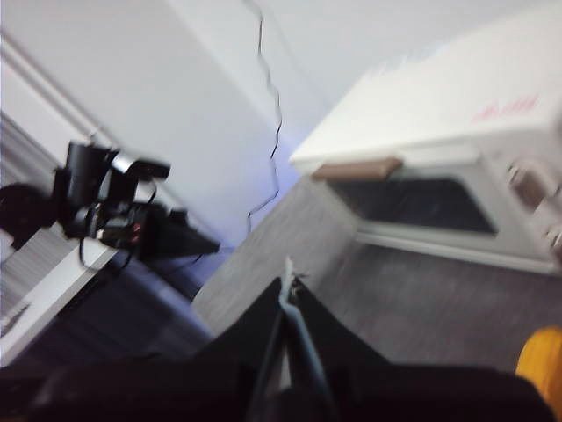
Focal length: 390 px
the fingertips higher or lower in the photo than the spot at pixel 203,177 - lower
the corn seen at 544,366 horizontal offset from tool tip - 201 millimetres right
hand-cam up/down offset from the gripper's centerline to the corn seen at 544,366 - 154 millimetres down
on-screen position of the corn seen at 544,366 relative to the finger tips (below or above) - below
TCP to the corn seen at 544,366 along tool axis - 129 millimetres
